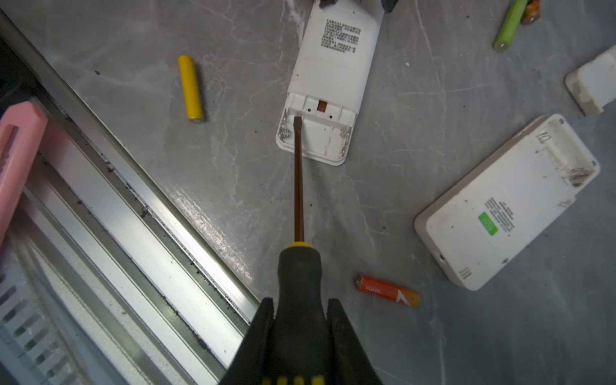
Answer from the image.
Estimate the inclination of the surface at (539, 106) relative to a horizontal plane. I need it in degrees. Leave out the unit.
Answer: 0
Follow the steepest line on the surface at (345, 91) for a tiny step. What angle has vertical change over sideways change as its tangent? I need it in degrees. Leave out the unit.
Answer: 4
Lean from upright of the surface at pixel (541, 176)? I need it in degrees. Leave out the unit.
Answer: 90
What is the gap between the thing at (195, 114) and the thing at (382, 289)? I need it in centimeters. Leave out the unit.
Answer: 15.2
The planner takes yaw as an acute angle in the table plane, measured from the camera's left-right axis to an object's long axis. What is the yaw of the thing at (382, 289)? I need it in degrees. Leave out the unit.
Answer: 15
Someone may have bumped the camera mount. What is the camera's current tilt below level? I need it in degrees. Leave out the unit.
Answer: 84
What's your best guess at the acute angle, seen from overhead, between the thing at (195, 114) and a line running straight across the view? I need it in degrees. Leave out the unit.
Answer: 78
